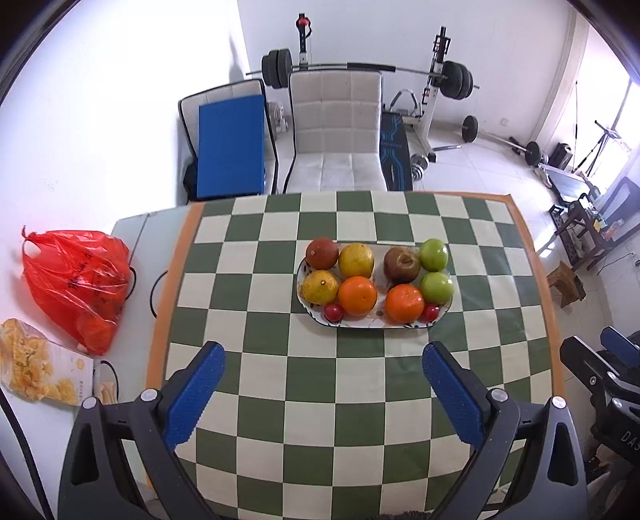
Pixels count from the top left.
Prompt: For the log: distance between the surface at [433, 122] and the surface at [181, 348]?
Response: 259.5 centimetres

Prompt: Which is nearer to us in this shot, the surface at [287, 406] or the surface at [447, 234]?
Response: The surface at [287, 406]

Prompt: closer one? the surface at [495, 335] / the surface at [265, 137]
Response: The surface at [495, 335]

